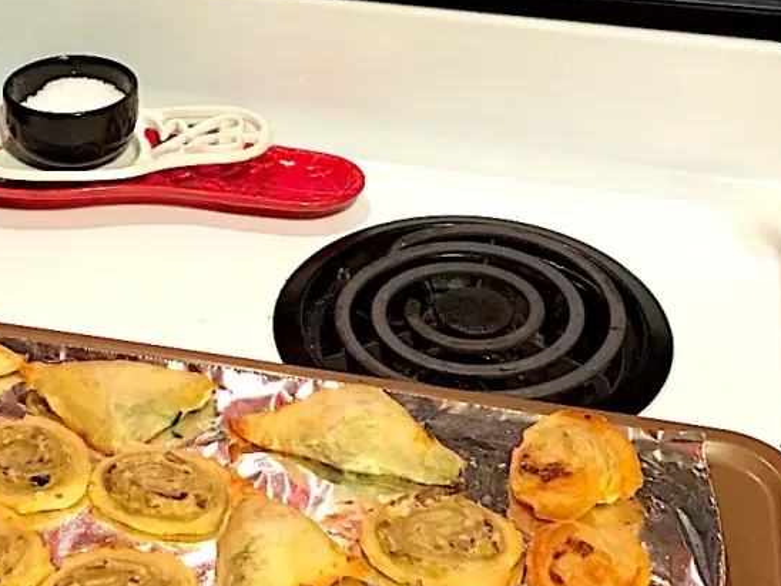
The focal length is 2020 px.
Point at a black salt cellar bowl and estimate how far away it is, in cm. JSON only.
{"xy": [69, 127], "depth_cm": 110.4}
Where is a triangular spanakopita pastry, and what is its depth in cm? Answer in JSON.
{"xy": [352, 435], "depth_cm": 93.2}
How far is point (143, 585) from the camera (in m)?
0.88
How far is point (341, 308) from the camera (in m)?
1.03
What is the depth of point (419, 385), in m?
0.97
